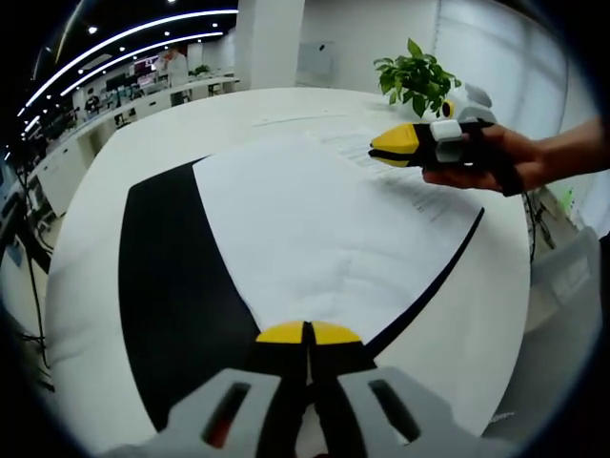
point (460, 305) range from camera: 5.3in
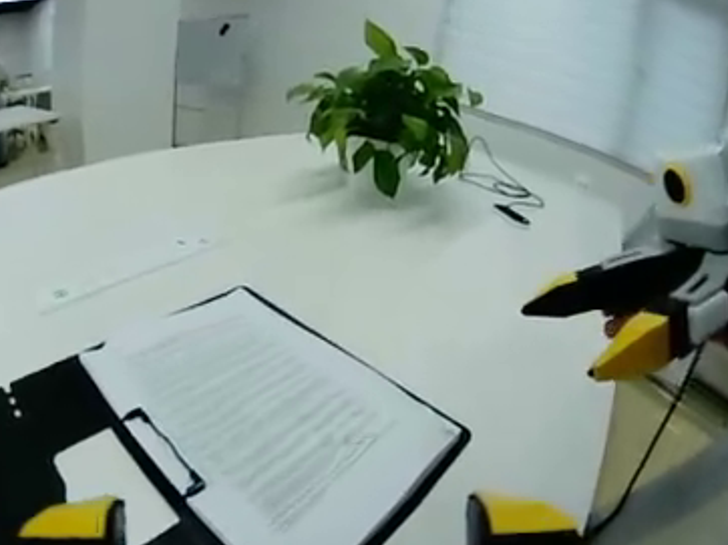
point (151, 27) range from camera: 89.7in
